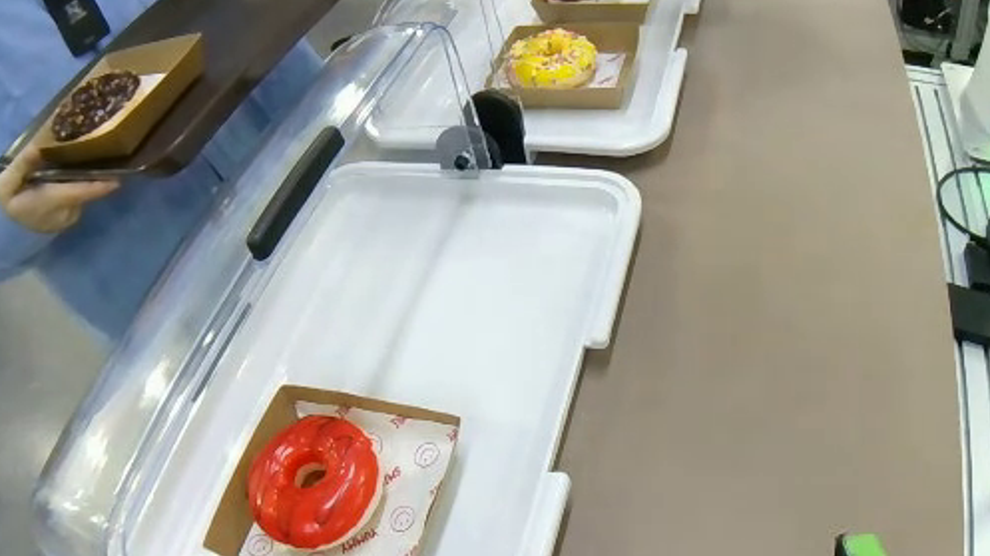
### If the yellow sprinkled donut at pixel [556, 58] were pulled directly toward the red-glazed donut at pixel [307, 509], would it move to the right or left in the image?
[A] right
[B] left
B

### An arrow drawn on the photo from the red-glazed donut at pixel [307, 509] to the yellow sprinkled donut at pixel [556, 58] points which way horizontally, left or right?
[A] right
[B] left
A

### When handing tools across in bottom-to-top image order, which of the yellow sprinkled donut at pixel [556, 58] or the red-glazed donut at pixel [307, 509] passes over last?
[A] the yellow sprinkled donut
[B] the red-glazed donut
A

### If this image were a map with north pointing up, which of the yellow sprinkled donut at pixel [556, 58] or the red-glazed donut at pixel [307, 509] would lie further north?
[A] the yellow sprinkled donut
[B] the red-glazed donut
A

### Towing the yellow sprinkled donut at pixel [556, 58] and the red-glazed donut at pixel [307, 509] away from the lens together, is the red-glazed donut at pixel [307, 509] the trailing one?
[A] yes
[B] no
A

